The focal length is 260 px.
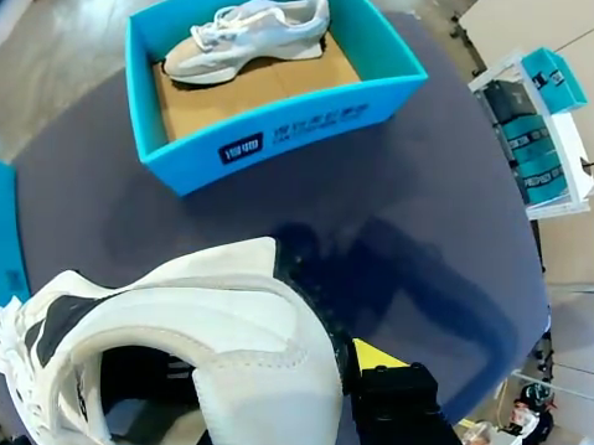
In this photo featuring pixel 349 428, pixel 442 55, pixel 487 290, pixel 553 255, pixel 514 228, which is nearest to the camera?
pixel 349 428

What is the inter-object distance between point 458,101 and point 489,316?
48.8cm

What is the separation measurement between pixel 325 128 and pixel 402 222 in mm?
195

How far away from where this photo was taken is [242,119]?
0.805 feet

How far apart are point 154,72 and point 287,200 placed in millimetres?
361

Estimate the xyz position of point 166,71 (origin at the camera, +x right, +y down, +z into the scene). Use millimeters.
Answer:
(-212, -241, 326)

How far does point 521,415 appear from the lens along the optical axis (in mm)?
1047

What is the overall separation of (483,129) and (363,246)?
0.426 meters

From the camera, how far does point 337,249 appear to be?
38.3 cm

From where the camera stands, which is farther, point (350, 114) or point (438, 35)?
point (438, 35)

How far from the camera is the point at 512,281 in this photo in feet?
1.405

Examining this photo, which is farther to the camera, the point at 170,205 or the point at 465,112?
the point at 465,112

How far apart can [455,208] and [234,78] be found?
46.3cm

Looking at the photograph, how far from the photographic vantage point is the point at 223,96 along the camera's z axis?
1.272 feet

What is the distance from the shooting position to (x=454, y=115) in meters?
0.460

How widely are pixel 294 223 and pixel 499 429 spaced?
2292 millimetres

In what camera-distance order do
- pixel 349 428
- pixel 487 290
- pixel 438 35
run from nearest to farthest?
pixel 349 428 → pixel 487 290 → pixel 438 35

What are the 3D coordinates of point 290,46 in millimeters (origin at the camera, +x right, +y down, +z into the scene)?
(-21, -304, 377)

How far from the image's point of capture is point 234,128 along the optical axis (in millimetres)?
254

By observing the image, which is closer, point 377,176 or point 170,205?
point 170,205

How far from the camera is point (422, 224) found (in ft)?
1.341

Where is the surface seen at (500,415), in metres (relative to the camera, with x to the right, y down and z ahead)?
(1.555, 1.510, 1.138)

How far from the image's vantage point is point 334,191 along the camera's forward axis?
1.295 ft
